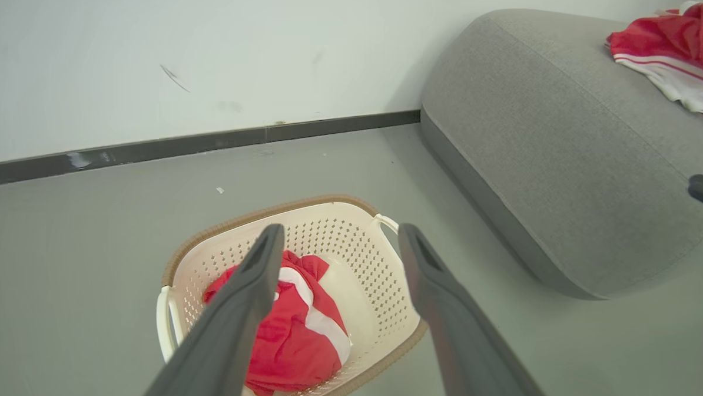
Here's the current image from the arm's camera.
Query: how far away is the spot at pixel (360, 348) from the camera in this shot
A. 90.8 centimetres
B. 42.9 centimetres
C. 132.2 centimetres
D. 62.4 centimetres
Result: B
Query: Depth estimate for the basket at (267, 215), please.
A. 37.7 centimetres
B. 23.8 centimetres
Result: A
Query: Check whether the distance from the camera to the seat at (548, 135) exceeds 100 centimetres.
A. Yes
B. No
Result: B
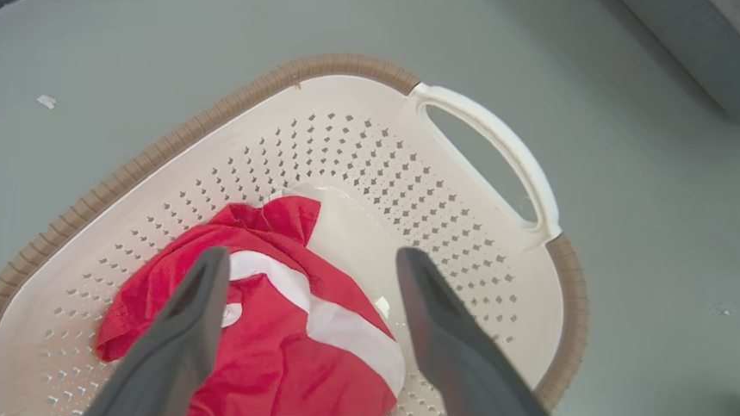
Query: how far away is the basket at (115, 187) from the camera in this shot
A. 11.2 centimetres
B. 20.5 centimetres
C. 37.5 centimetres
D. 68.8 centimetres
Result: B
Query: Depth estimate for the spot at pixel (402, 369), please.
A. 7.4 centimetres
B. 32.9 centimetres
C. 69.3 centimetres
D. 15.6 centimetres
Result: B
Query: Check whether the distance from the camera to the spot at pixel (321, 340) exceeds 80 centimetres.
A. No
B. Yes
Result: A
